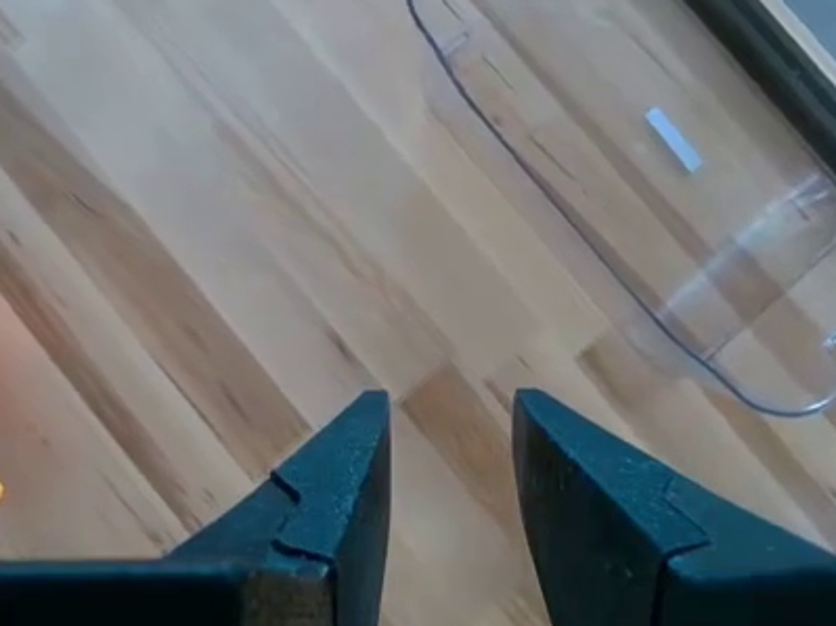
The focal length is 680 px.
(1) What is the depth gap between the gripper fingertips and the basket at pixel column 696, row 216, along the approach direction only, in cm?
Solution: Around 27.7 centimeters to go.
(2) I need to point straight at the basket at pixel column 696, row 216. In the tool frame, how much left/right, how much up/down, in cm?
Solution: It's 15.9 centimeters right and 3.3 centimeters down in the gripper's frame.
